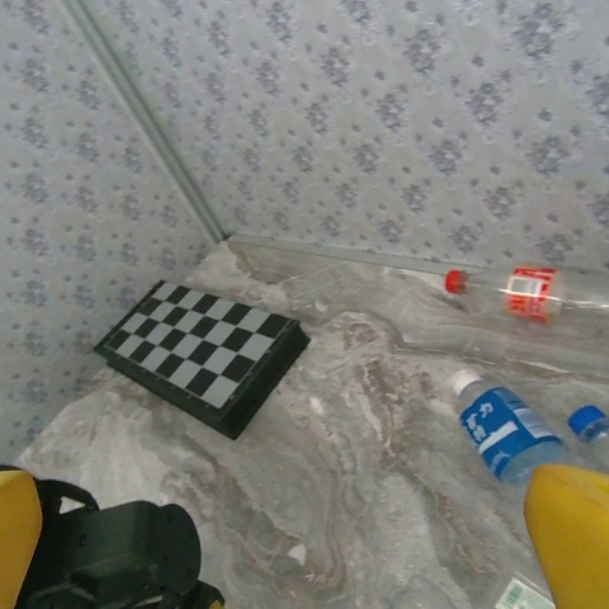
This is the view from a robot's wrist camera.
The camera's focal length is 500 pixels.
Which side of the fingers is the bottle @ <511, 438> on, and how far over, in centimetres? Roughly 20.6 centimetres right for the bottle @ <511, 438>.
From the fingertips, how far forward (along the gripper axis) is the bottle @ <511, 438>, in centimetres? Something like 27.2 centimetres.
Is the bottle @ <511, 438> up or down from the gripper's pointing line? You'd move down.
